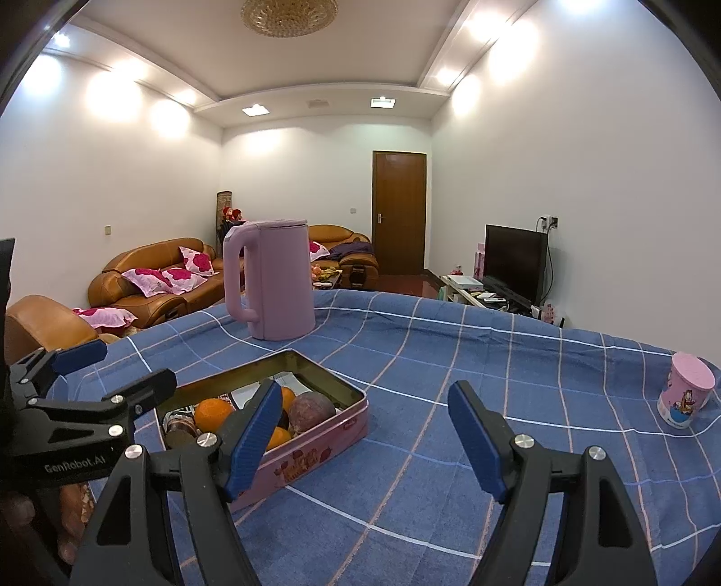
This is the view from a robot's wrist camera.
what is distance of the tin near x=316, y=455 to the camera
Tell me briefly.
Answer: Around 22.3 cm.
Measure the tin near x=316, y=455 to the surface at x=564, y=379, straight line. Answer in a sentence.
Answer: It comes to 37.0 cm.
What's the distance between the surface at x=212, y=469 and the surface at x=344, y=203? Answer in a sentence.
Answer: The distance is about 445.8 cm.
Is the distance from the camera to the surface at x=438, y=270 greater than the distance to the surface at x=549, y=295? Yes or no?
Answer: yes
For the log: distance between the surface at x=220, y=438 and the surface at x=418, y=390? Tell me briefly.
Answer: About 30.4 cm.
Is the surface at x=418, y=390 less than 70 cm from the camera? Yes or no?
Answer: yes
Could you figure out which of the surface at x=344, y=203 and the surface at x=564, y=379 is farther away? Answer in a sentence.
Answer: The surface at x=344, y=203 is more distant.
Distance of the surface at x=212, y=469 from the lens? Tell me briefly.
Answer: About 6.6 cm from the camera.
